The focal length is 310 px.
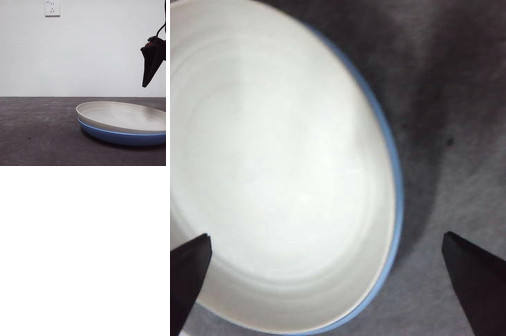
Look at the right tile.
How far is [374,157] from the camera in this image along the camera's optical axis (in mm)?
173

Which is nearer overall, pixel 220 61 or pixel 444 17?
pixel 444 17

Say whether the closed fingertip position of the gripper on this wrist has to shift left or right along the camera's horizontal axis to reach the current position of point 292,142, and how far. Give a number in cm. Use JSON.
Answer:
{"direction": "left", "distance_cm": 2.5}

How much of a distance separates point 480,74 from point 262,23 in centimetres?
11.0

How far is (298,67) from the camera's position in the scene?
0.18 metres

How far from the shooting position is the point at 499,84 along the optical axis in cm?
14.4

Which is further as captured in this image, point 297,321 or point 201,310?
point 201,310

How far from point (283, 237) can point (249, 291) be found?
0.06m

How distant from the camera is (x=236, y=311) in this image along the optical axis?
22.7cm

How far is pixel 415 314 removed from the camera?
19.3cm

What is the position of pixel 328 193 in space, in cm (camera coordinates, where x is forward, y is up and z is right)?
(19.3, -1.6, -0.6)

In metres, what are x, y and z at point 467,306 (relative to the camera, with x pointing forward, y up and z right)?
(0.107, -0.046, 0.043)

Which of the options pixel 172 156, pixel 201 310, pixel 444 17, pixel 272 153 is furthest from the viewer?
pixel 201 310

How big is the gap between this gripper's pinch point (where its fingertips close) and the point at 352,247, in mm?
74

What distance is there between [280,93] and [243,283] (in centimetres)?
14.6

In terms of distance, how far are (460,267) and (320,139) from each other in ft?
0.34

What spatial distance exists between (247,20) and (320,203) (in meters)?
0.11

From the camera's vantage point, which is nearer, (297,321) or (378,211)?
(378,211)

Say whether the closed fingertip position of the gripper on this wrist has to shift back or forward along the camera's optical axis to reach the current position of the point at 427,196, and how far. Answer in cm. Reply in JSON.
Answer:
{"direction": "forward", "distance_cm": 4.8}

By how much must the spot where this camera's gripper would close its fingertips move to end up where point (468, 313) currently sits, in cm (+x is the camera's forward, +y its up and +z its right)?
(-1.7, -1.9, 4.7)

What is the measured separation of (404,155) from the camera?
17.1 cm

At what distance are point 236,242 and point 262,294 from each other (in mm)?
42

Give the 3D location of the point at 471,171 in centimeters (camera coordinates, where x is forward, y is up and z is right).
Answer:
(15.9, -0.2, 6.6)

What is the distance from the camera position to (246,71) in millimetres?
190

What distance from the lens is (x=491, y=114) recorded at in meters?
0.15

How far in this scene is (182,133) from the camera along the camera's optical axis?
223 mm

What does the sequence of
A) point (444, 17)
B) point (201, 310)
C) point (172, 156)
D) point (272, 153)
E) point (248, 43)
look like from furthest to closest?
point (201, 310) → point (172, 156) → point (272, 153) → point (248, 43) → point (444, 17)
